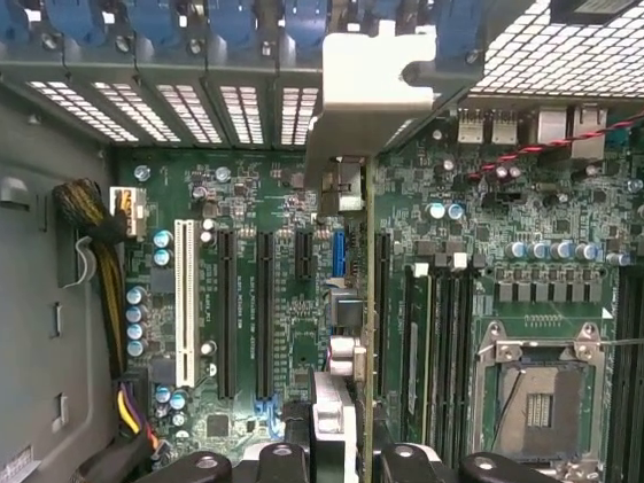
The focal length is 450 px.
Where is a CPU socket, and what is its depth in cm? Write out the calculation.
Pixel: (537, 404)
Opposite edges: (474, 392), (602, 393)
Span in pixels = √((602 - 474)² + (393 - 392)²) = 128 px
Real span ≈ 7.7 cm
Depth = focal length · real span / span in pixels = 450 · 7.7 / 128 = 27.1 cm
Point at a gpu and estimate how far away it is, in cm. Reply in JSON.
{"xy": [366, 344], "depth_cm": 13.1}
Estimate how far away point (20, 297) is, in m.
0.157
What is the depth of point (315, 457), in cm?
11.9
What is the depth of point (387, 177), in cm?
24.3
